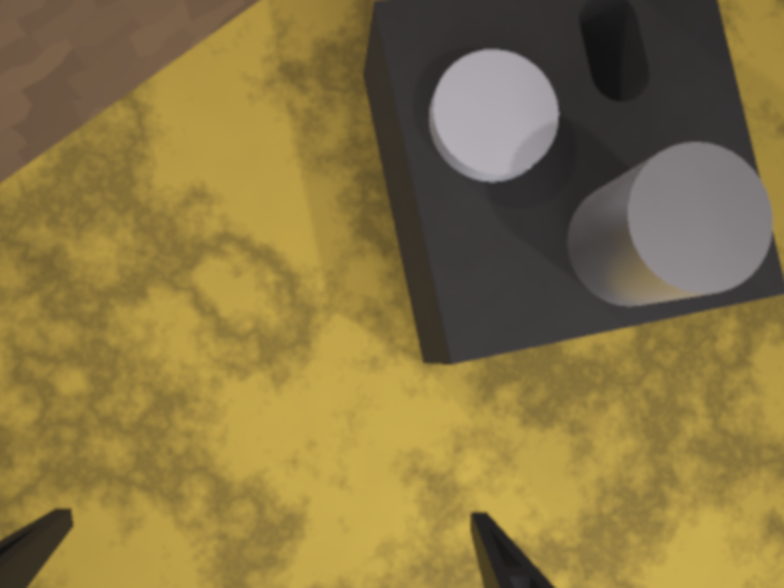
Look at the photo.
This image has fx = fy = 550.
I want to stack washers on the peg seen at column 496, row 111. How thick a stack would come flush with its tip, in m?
0.008
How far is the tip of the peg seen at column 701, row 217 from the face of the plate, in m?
0.043
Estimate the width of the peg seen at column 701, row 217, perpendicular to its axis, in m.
0.049
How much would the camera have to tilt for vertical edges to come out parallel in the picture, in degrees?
80
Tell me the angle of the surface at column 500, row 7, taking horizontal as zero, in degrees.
0
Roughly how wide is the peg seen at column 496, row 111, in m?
0.049
